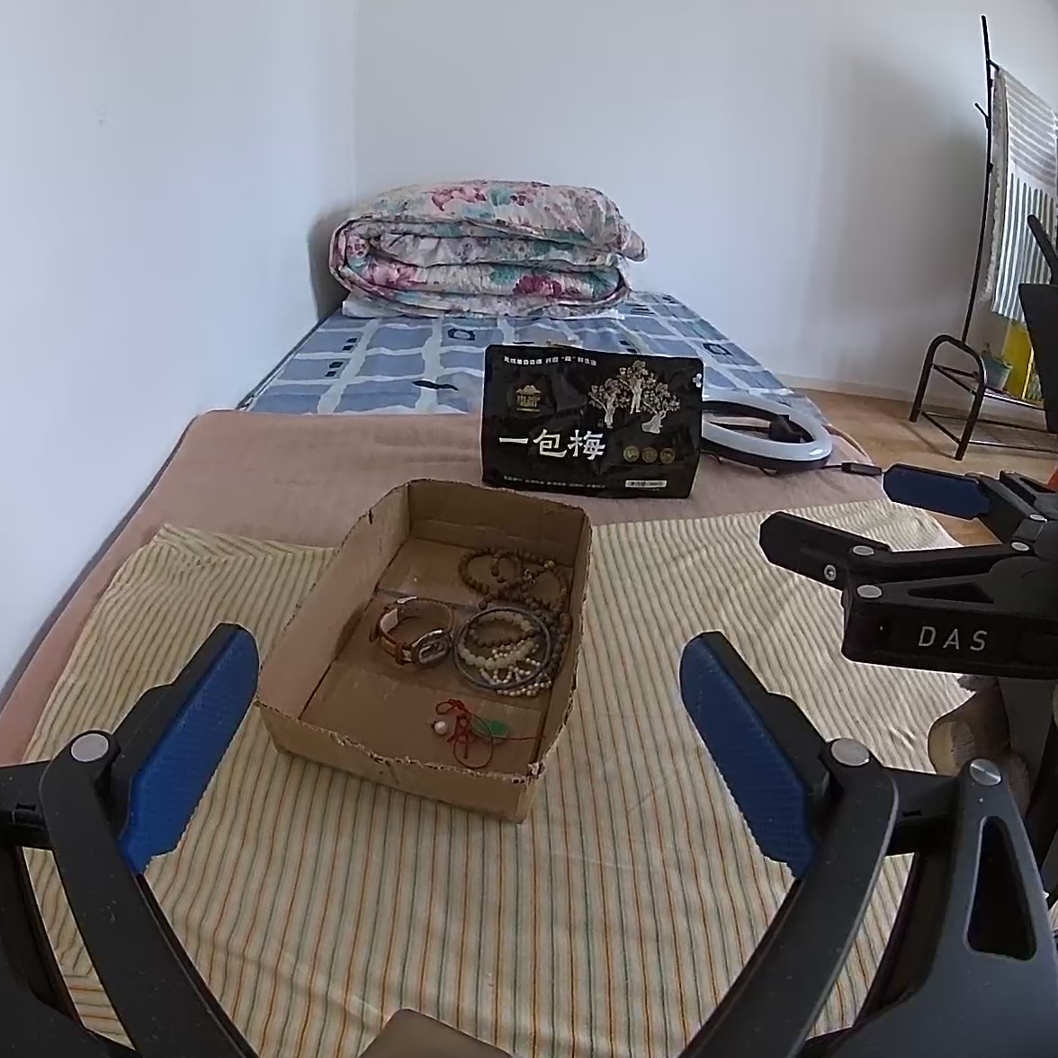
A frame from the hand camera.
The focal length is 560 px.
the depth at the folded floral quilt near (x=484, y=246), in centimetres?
121
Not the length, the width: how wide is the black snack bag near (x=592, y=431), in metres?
0.15
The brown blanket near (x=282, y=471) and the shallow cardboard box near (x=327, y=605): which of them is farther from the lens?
brown blanket
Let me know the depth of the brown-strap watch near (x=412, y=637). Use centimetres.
40
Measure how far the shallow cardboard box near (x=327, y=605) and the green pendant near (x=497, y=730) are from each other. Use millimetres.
144
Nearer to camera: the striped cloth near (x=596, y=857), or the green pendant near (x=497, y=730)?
striped cloth
